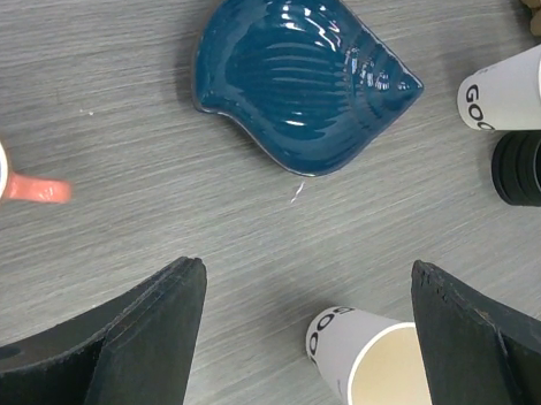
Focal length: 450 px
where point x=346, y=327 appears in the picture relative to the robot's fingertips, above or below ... below
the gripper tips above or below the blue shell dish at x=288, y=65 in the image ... below
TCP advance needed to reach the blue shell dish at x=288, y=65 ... 26 centimetres
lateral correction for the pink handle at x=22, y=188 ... left
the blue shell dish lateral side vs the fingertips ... left
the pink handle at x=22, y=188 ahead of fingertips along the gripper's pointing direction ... 9 centimetres
